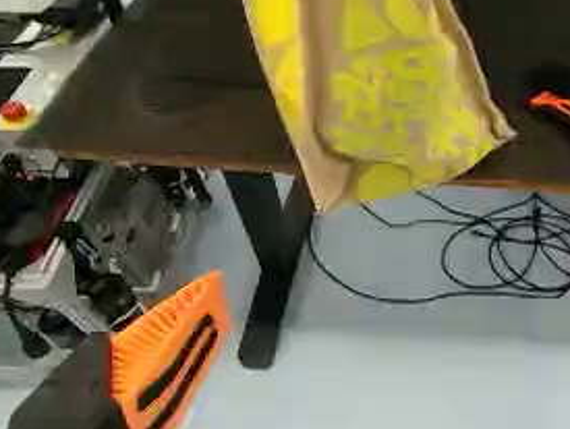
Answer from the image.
[request] Depth order question: does the dark table at pixel 160,73 come after point 523,299 going away from the camera? Return a boolean.
[reply] false
[request] Please compare point 324,311 and point 425,150 and say which is nearer to the camera.
[reply] Point 425,150 is closer to the camera.
[request] How far off is point 510,328 from whoever took this picture, in centimeters?
[reply] 98.1 centimeters or so.
